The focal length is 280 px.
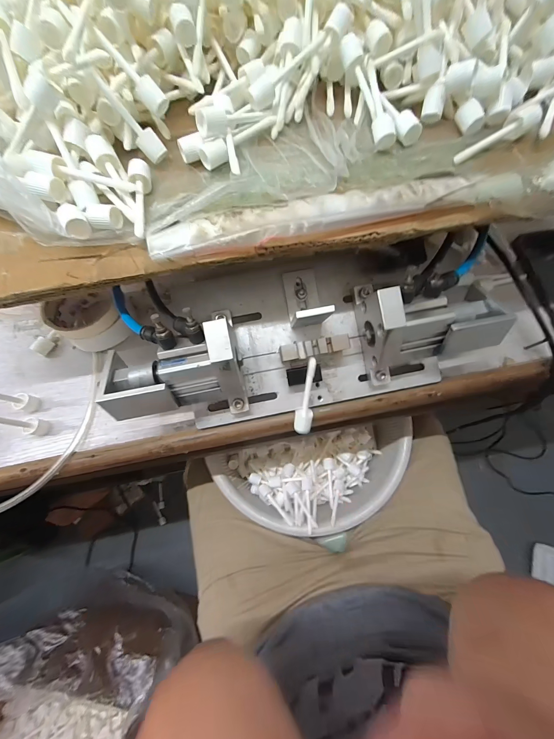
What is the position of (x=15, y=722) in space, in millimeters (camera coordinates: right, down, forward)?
(-528, 711, 563)

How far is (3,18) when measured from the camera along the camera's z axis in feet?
0.704

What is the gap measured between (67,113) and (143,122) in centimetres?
6.3

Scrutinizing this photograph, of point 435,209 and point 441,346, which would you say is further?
point 441,346

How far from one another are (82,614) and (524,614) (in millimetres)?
671

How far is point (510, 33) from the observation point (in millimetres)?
247

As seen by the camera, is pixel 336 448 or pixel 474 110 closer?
pixel 474 110

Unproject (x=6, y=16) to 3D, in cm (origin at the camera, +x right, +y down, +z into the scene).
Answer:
(-20.9, -27.2, 21.5)

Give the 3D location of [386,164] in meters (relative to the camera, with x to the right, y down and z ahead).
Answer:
(0.100, -0.187, 0.256)

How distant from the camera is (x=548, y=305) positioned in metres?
0.356

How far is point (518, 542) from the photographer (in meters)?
0.879

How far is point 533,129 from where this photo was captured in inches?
9.72

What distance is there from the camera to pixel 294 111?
26.4 centimetres

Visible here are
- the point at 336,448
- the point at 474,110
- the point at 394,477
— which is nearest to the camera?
the point at 474,110

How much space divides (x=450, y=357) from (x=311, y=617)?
1.139 feet

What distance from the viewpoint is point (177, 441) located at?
1.021 ft

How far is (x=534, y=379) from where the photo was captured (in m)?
0.337

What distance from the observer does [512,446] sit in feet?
3.444

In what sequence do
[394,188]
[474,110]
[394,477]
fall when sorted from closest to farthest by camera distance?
[394,188]
[474,110]
[394,477]

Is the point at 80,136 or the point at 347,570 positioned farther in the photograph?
the point at 347,570

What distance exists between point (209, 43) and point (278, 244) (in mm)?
232

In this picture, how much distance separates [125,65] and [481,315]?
1.257 ft

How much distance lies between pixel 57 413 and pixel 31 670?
0.464 meters
